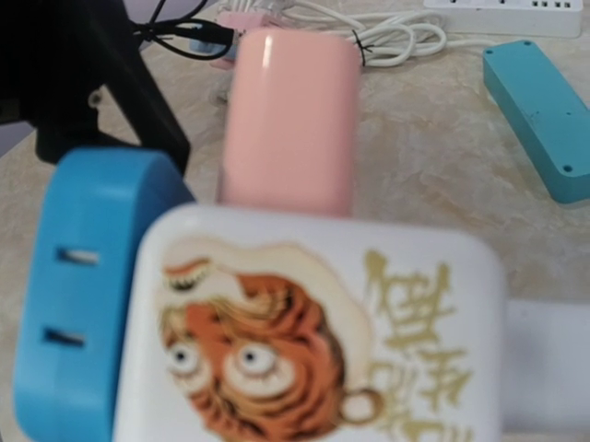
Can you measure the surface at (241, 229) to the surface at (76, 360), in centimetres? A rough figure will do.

3

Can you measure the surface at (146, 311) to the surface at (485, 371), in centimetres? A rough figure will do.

5

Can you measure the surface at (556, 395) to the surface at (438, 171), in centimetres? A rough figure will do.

30

